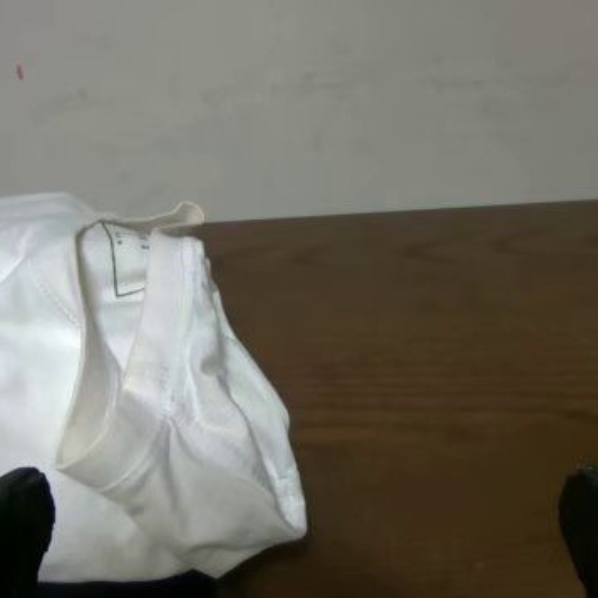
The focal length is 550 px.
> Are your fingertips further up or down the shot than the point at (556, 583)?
up
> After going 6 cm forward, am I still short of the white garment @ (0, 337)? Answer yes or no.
yes
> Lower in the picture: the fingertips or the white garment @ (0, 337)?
the fingertips
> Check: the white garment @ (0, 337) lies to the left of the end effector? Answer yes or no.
yes
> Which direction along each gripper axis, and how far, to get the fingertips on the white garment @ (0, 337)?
left: 11.4 cm, down: 2.8 cm and forward: 10.4 cm
